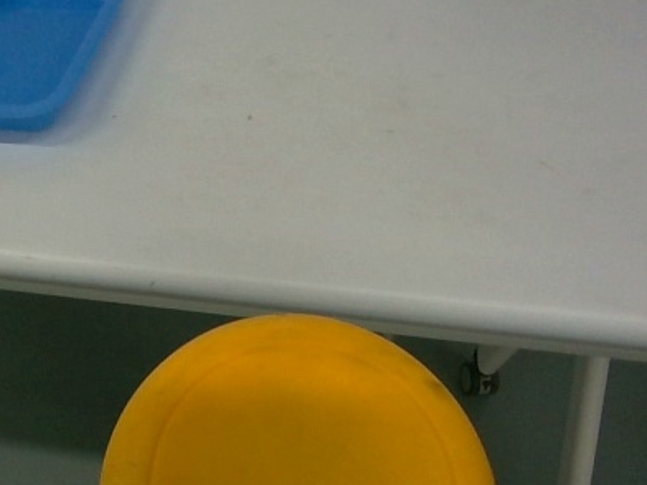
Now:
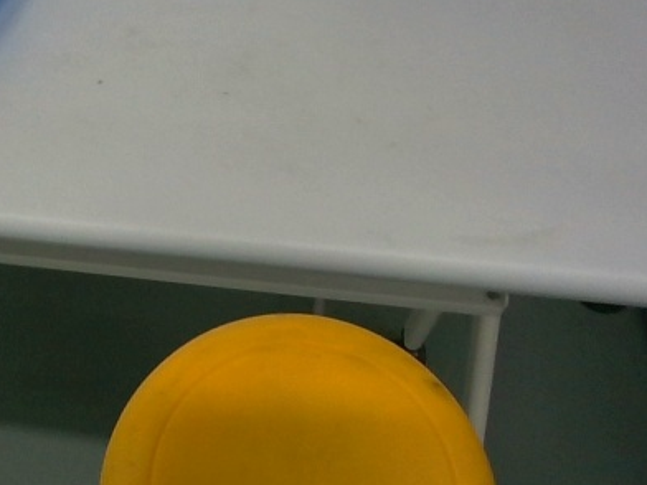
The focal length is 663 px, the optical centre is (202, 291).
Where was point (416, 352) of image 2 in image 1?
[493, 378]
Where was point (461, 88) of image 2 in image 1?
[644, 127]
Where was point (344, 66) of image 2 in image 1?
[510, 102]
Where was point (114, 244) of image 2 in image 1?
[304, 307]
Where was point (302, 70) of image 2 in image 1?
[466, 105]
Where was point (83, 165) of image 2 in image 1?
[254, 215]
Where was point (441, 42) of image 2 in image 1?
[607, 74]
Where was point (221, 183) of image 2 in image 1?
[413, 237]
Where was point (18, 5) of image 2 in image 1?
[139, 30]
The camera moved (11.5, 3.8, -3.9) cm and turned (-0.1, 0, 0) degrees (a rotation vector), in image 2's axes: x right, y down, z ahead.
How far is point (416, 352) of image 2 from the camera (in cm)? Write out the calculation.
In image 1: (493, 378)
Lens distortion: small
With the camera's turn undone = (493, 378) rotated by (0.1, 0, 0) degrees = (493, 377)
Shift in x = 493 - 416 = 77 px
Pixels from centre = 493 - 202 = 291 px
Depth = (focal length * move right - pixels from centre * move ahead) / shift = (663 * 11.5 - 291 * (-3.9)) / 77 = (7624.5 - (-1134.9)) / 77 = 8759.4 / 77 = 113.8 cm
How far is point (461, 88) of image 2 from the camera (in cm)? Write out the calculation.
In image 1: (644, 127)
Lens distortion: small
With the camera's turn undone = (644, 127) rotated by (0.1, 0, 0) degrees = (644, 126)
Shift in x = 644 - 461 = 183 px
Pixels from centre = 644 - 202 = 442 px
Depth = (focal length * move right - pixels from centre * move ahead) / shift = (663 * 11.5 - 442 * (-3.9)) / 183 = (7624.5 - (-1723.8)) / 183 = 9348.3 / 183 = 51.1 cm
